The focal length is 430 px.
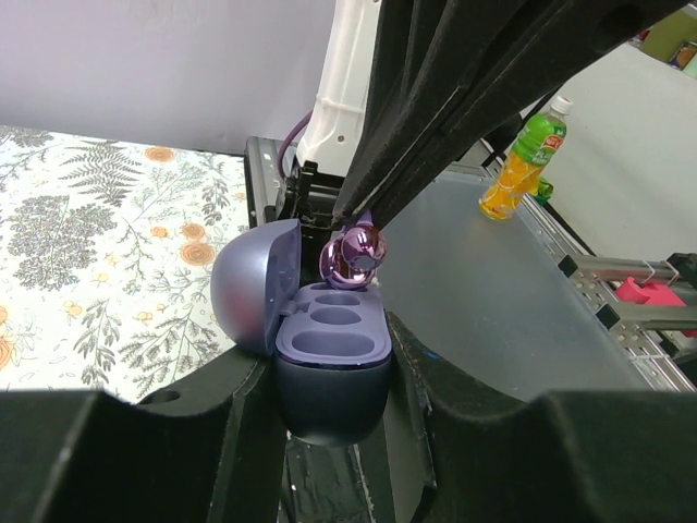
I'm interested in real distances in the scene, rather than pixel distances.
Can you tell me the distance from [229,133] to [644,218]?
6.932ft

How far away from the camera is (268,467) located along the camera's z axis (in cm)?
10.2

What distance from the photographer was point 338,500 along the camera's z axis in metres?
0.35

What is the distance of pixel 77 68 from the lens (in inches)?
23.00

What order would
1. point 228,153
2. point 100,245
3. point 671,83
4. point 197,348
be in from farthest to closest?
1. point 671,83
2. point 228,153
3. point 100,245
4. point 197,348

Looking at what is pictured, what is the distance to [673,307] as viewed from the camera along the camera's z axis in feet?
2.22

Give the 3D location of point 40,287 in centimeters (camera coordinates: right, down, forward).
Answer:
(-29.3, 2.1, 41.4)

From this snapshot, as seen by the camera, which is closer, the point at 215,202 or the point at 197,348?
the point at 197,348

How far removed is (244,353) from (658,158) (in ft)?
8.03

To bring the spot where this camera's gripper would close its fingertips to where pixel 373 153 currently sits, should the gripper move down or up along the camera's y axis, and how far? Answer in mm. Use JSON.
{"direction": "up", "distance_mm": 50}

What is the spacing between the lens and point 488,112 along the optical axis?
0.335 ft

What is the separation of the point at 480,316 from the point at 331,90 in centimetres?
35.4

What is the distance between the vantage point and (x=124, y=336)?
401 mm

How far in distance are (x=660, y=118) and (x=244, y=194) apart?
2.17 metres

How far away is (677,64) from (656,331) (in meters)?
1.87

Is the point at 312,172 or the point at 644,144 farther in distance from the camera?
the point at 644,144

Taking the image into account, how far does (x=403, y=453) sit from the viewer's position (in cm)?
8.9

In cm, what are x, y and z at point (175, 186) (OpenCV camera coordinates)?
(-22.5, -10.8, 58.4)

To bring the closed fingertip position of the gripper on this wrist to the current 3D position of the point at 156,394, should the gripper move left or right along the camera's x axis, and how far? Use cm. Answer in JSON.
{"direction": "left", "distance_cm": 3.2}

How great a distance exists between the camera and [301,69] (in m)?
0.66

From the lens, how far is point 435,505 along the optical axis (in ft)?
0.22

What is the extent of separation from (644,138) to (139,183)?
7.555 feet

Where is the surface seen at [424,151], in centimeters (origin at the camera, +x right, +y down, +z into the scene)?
(2.2, -3.0, 11.1)

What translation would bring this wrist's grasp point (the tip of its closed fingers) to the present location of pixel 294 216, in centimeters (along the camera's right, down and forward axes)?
(-4.5, -6.8, 28.6)

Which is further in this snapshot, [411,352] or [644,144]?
[644,144]

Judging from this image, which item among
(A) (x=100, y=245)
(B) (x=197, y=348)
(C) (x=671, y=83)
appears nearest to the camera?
(B) (x=197, y=348)

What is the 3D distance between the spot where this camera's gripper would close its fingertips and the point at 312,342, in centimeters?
5.0
